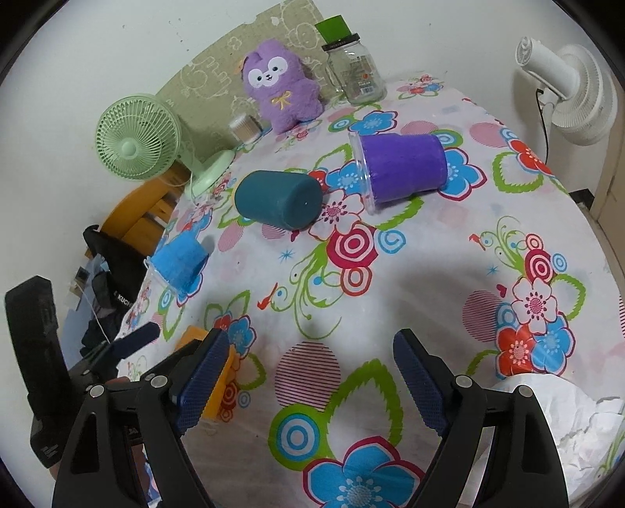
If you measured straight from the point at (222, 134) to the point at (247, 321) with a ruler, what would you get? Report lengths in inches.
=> about 22.1 in
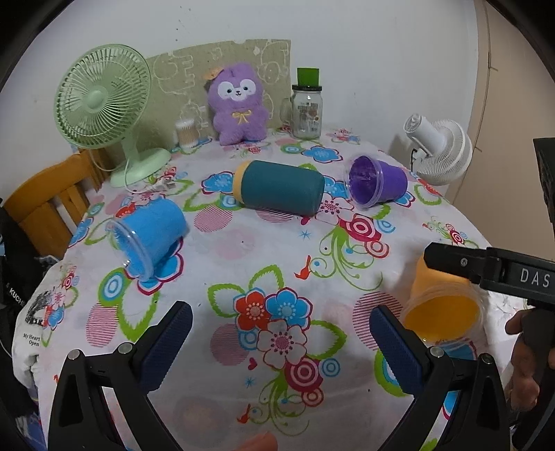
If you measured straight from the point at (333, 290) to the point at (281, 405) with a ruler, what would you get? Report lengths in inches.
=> about 4.5 in
